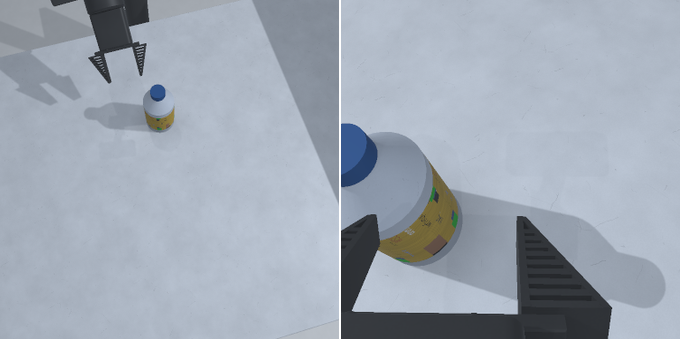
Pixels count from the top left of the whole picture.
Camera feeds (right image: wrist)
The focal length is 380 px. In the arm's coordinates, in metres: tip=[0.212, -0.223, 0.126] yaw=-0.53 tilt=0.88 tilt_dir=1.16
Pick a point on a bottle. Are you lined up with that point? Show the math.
Bottle: at (386, 192)
Where the gripper would land if lowered straight down: (493, 276)
Offset right in the picture ≈ -0.041 m
Offset up in the picture ≈ 0.027 m
Picture right, in the arm's axes = (cos(yaw), sin(yaw)) = (cos(-0.53), sin(-0.53)) = (0.863, -0.506)
Picture up, in the arm's axes = (-sin(yaw), cos(yaw)) = (0.506, 0.863)
Move = offset right * picture right + offset up * picture up = -0.041 * (0.863, -0.506) + 0.027 * (0.506, 0.863) = (-0.022, 0.044) m
Target = tip + move = (0.212, -0.223) + (-0.022, 0.044) = (0.190, -0.179) m
Distance to move = sqrt((-0.022)^2 + 0.044^2) = 0.049 m
Lined up (within 0.02 m)? 0.049 >= 0.02, so no
